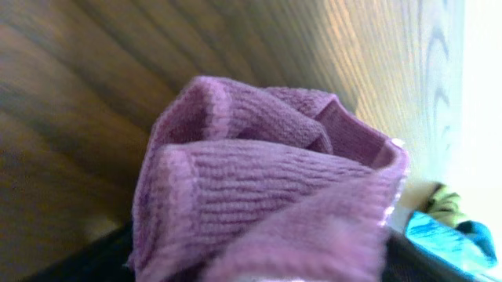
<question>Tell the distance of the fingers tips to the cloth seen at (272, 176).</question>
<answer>0.03 m</answer>
